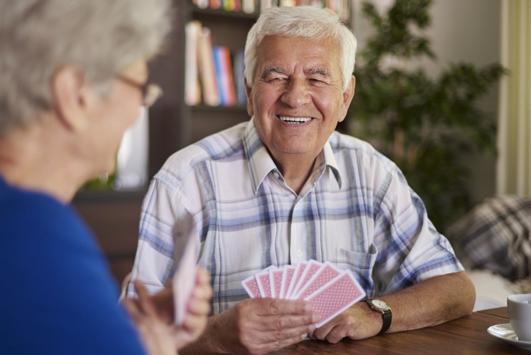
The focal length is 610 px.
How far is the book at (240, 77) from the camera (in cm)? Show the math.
Edge pixels: (237, 51), (240, 106)
Real size ≈ 36.2 cm
Size in the image = √((240 - 237)² + (106 - 51)²) = 55 px
Distance = focal length × real size / size in the image = 610 × 36.2 / 55 = 401.5 cm
